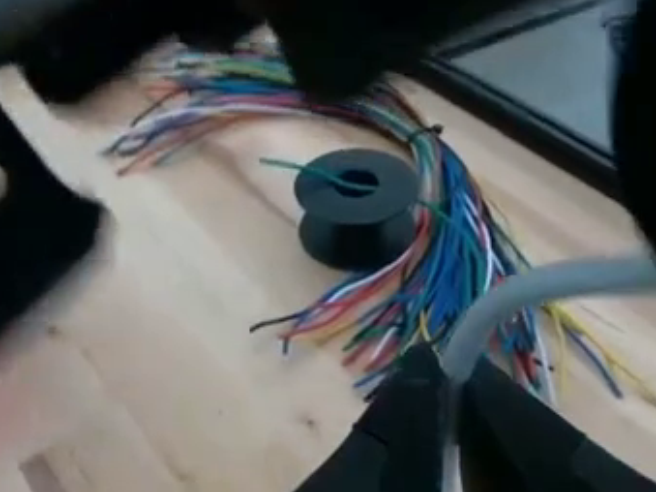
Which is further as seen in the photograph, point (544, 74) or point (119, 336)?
point (544, 74)

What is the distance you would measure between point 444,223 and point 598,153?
0.138 metres

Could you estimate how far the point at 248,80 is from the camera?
472mm

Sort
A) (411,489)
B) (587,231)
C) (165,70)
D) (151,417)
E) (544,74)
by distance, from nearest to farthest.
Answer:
(411,489)
(151,417)
(587,231)
(165,70)
(544,74)

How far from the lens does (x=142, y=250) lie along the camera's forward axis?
0.351 m

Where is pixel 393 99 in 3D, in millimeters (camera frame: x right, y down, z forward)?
(48, -104, 447)

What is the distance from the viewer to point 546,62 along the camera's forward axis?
2183mm

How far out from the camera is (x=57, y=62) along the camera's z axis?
0.076 metres

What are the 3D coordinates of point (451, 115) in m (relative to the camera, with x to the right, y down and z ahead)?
(0.094, -0.098, 0.466)

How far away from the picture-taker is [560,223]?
1.241ft

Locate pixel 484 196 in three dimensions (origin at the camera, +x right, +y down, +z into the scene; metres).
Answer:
(0.101, -0.031, 0.393)

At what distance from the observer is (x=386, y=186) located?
1.116ft

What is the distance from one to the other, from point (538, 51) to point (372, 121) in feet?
6.715

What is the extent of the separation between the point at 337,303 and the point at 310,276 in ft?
0.096

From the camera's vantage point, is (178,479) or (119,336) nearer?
(178,479)

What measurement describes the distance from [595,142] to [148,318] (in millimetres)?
302

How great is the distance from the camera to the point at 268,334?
31.1 centimetres

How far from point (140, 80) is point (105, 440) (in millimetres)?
297

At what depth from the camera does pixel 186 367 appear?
0.971 ft

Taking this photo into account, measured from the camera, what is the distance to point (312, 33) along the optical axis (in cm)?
7.1

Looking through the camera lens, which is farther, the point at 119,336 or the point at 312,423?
the point at 119,336

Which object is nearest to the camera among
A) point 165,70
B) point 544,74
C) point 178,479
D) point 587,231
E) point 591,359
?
point 178,479

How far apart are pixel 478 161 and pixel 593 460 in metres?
0.376
